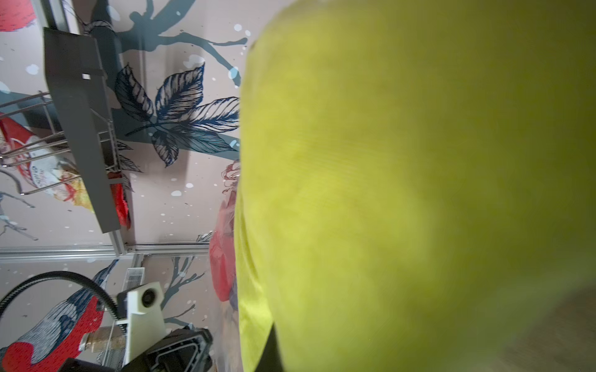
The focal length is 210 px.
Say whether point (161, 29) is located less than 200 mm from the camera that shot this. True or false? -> false
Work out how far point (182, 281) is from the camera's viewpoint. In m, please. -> 0.908
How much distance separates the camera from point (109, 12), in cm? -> 36.7
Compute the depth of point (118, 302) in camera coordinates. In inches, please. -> 11.1
